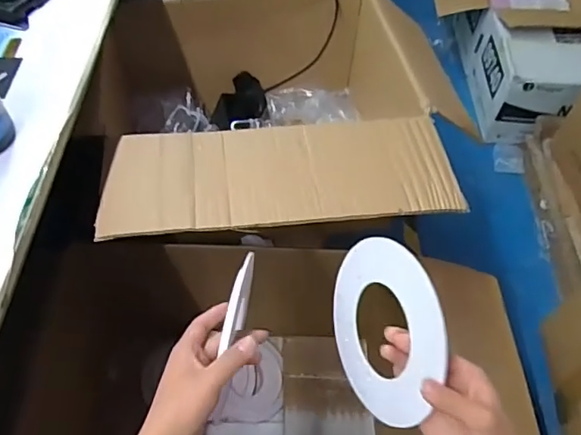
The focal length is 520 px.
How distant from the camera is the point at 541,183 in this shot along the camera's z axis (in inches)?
59.06

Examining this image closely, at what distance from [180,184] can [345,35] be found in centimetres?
59.0

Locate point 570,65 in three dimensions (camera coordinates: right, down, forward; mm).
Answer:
(813, -443, 1556)

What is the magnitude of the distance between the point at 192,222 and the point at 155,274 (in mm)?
551

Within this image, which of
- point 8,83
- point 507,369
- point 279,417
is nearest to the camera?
point 8,83

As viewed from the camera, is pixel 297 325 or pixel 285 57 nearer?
pixel 297 325

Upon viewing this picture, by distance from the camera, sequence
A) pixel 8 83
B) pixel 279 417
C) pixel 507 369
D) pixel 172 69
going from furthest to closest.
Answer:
pixel 172 69 → pixel 279 417 → pixel 507 369 → pixel 8 83

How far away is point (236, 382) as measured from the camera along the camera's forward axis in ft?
3.709

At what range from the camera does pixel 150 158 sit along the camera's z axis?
0.733m

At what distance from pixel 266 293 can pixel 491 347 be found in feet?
1.397

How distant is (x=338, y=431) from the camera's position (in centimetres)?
112.7

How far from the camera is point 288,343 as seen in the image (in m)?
1.212

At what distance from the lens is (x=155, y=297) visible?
1.176 metres

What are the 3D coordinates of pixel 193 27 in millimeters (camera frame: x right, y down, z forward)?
(-201, -391, 1071)

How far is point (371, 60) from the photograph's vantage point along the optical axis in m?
1.069

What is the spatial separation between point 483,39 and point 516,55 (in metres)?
0.274

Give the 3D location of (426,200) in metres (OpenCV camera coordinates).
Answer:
(0.183, -0.022, 0.705)

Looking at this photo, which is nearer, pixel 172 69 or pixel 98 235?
pixel 98 235

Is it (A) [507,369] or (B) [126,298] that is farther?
(B) [126,298]

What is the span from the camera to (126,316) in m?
1.141

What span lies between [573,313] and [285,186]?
689 millimetres

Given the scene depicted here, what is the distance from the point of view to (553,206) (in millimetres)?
1437

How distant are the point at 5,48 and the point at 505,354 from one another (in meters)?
0.910
